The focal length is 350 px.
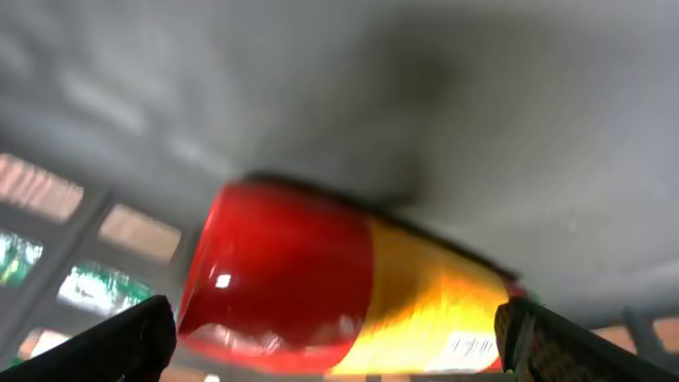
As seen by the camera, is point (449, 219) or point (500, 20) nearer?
point (500, 20)

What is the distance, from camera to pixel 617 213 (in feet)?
0.428

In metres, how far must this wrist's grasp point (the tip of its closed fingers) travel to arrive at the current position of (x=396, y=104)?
0.064

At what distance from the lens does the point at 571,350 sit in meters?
0.069

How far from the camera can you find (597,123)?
10.1 cm

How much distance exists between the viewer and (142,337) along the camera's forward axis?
81 millimetres

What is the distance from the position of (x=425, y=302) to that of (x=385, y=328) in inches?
0.81

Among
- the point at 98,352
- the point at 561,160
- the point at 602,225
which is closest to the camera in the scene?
the point at 98,352

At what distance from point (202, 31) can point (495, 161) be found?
0.330 ft

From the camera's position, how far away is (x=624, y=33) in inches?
3.18

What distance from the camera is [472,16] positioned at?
8.3 cm

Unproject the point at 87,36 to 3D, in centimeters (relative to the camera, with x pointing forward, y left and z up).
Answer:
(10.1, 7.5, 4.6)

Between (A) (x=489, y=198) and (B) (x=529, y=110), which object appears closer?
(B) (x=529, y=110)

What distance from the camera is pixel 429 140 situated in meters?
0.115

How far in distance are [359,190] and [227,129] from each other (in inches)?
2.17

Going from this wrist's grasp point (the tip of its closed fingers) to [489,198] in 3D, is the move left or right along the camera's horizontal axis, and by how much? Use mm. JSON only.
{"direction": "right", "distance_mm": 59}

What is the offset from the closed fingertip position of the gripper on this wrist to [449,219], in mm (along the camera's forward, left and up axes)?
(52, -47, 22)

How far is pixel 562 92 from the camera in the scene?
94mm

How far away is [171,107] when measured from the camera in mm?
118

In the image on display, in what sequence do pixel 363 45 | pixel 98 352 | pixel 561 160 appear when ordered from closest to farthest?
pixel 98 352
pixel 363 45
pixel 561 160

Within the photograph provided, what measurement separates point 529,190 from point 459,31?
0.069m

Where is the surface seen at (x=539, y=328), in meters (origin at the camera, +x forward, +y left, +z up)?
(0.079, -0.046, -0.032)

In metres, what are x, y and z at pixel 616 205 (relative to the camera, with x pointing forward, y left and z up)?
(0.127, -0.103, -0.005)

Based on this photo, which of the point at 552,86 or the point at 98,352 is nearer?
the point at 98,352

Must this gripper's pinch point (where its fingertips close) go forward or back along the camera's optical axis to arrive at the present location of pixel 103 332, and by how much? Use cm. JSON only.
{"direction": "back", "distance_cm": 2.5}

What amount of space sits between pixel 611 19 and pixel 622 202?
7.6cm

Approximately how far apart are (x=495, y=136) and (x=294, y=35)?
6.9 centimetres
